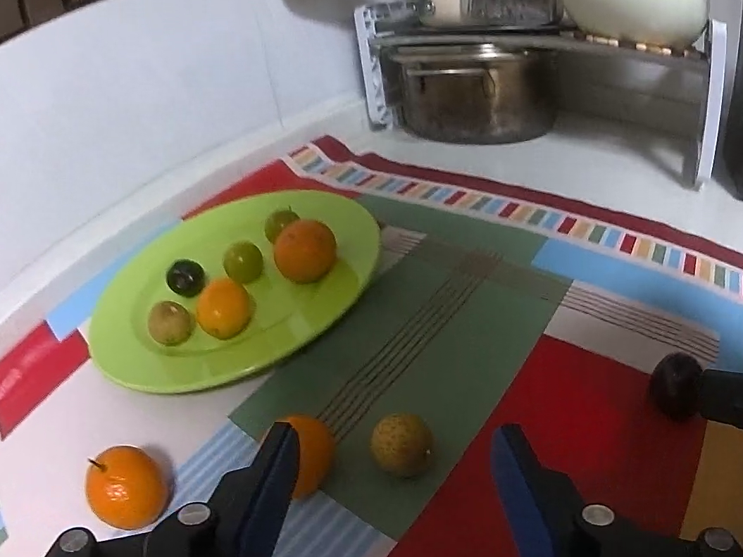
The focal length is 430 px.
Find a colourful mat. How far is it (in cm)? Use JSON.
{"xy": [541, 408], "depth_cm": 18.7}
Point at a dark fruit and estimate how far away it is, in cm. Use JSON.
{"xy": [675, 386], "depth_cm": 15.9}
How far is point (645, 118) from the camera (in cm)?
46.7
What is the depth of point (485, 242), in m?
0.292
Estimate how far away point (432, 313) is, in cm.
24.5
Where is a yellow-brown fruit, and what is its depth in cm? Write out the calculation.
Pixel: (402, 444)
Edge pixels: (395, 477), (406, 413)
Size in the image = √((406 − 395)² + (477 − 413)²) = 65 px
Physical size ≈ 2.6 cm
Distance from the camera = focal length × physical size / size in the image = 430 × 2.6 / 65 = 17.2 cm
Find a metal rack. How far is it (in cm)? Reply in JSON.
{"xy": [541, 41], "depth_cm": 32.6}
